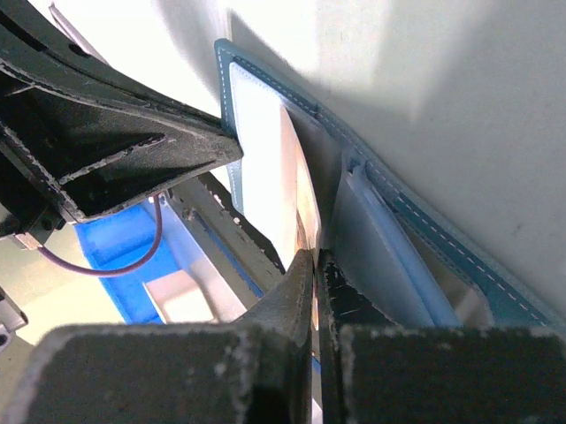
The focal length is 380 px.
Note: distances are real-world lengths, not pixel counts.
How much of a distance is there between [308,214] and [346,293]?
0.049 metres

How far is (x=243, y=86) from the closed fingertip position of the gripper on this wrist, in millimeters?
73

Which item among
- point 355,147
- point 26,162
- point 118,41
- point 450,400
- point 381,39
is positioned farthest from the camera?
point 118,41

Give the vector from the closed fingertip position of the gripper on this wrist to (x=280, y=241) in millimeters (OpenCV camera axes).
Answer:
(-14, -3, 45)

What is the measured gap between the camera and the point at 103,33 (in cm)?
36.1

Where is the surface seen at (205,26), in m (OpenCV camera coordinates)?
(-0.034, -0.084, 0.175)

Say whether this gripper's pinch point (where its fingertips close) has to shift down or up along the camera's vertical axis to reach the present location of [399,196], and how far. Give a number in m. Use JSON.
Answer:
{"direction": "up", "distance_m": 0.022}

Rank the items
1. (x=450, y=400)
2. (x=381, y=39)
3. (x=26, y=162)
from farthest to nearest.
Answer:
(x=26, y=162), (x=381, y=39), (x=450, y=400)

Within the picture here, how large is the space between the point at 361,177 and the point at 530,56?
0.054 meters

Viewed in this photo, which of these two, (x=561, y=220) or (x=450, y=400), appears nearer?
(x=450, y=400)

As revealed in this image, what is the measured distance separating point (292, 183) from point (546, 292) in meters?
0.096

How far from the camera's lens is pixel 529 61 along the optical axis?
0.065 meters

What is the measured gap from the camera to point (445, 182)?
3.72 inches

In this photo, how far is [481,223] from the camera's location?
9.0cm

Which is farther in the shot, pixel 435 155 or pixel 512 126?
pixel 435 155

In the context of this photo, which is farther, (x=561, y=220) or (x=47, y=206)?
(x=47, y=206)

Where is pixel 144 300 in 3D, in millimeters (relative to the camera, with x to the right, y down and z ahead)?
(-228, 148, 654)

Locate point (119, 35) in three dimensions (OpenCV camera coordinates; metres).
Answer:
(-0.129, -0.141, 0.315)

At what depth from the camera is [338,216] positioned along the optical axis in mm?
132

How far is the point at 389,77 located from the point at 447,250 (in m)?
0.048

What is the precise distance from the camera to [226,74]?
0.159 metres

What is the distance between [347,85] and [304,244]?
64 millimetres

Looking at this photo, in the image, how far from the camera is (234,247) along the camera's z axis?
0.295 meters

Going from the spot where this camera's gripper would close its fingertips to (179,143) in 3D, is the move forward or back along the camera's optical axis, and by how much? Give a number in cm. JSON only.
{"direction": "forward", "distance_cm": 3.0}

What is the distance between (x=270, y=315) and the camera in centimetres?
8.4

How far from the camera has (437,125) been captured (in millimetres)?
89
